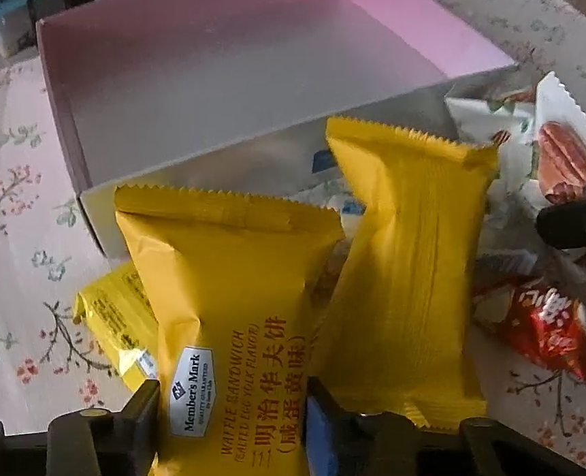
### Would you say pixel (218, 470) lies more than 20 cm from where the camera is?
No

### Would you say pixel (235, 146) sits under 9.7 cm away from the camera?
No

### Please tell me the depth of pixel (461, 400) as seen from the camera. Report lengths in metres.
0.165 m

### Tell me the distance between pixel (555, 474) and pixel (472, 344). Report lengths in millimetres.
136 mm

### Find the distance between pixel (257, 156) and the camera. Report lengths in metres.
0.224 m

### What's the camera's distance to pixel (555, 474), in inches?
2.9 in

